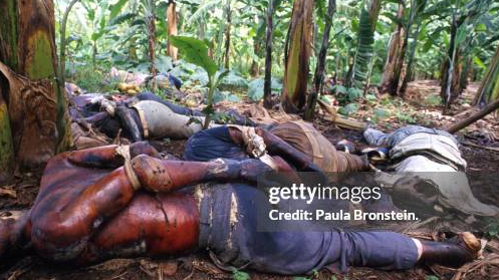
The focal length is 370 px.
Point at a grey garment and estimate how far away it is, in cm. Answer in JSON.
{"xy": [291, 244], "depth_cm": 125.3}
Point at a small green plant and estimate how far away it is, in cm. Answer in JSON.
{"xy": [203, 61], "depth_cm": 214.7}
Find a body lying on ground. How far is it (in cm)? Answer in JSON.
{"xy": [180, 219], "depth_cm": 124.1}
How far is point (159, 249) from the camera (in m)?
1.251
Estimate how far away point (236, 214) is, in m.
1.266
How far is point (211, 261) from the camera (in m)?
1.306
